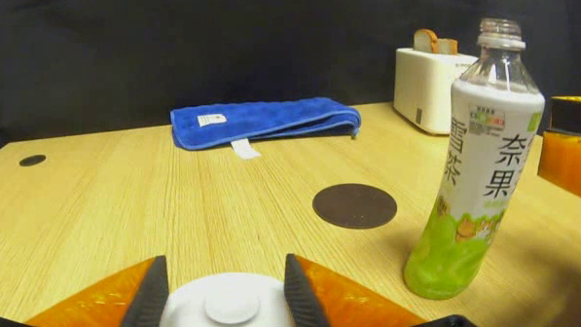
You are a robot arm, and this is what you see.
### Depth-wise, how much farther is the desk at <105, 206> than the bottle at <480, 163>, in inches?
7.4

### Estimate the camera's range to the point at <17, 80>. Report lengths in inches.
16.7

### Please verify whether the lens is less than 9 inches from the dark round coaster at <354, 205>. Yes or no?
No

